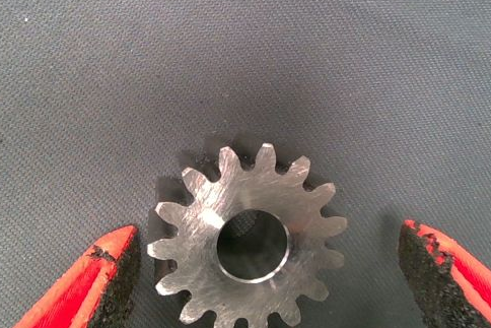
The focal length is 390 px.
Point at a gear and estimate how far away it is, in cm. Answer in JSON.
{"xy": [256, 189], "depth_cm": 8.9}
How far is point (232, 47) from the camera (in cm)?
9.7
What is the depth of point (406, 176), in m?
0.11
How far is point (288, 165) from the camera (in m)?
0.09
